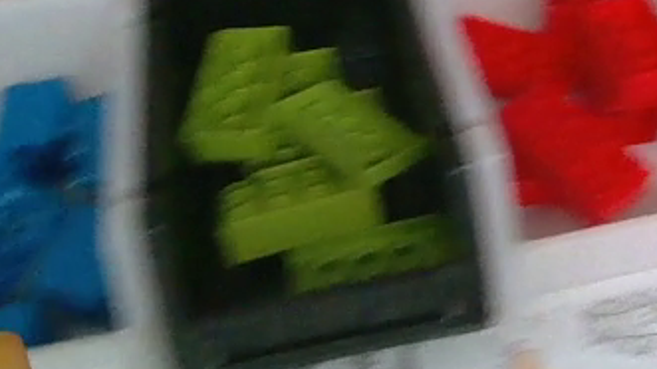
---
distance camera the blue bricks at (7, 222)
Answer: The camera depth at the blue bricks at (7, 222) is 319 millimeters.
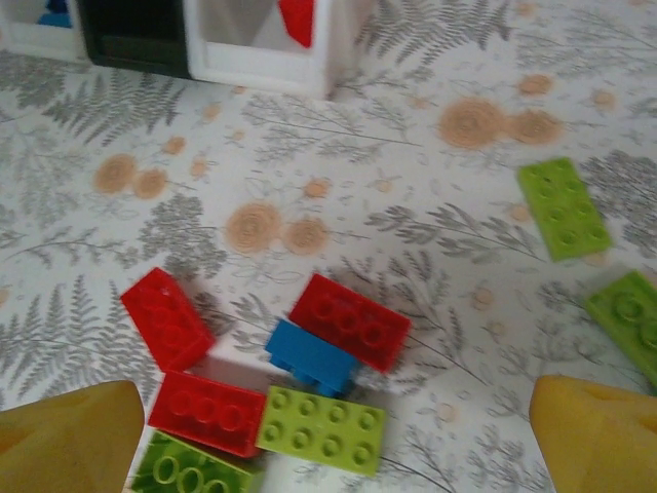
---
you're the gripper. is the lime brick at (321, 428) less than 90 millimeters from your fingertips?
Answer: no
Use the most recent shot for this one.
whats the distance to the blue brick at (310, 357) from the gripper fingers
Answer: The blue brick at (310, 357) is located 120 millimeters from the end effector's fingertips.
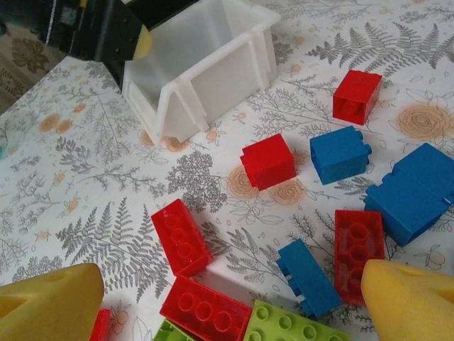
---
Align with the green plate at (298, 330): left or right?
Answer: Relative to my fingers, the green plate at (298, 330) is on my right.
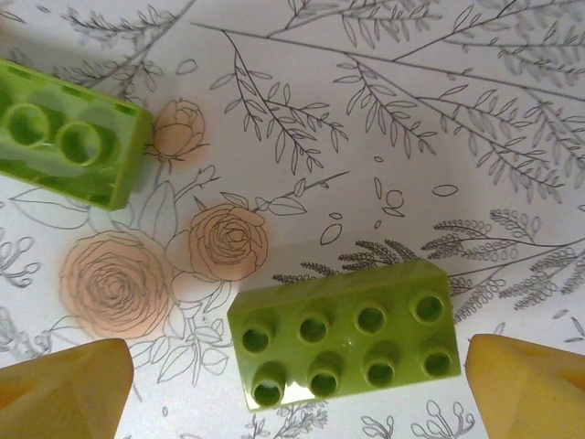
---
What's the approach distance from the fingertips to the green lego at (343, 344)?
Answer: Along where the gripper points, the separation between its tips and the green lego at (343, 344) is 6 millimeters.
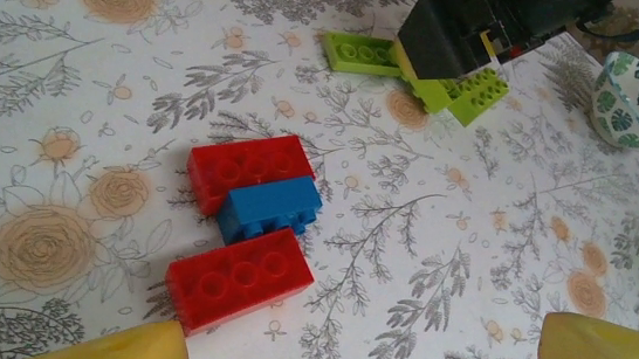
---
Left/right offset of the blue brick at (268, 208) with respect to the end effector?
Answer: The off-center distance of the blue brick at (268, 208) from the gripper centerline is 46 millimeters to the left.
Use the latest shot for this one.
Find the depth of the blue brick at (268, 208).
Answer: The camera's distance to the blue brick at (268, 208) comes out to 232 millimeters.
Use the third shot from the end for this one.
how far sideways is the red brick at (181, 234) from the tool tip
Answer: The lateral offset of the red brick at (181, 234) from the gripper fingertips is 42 millimeters to the left.
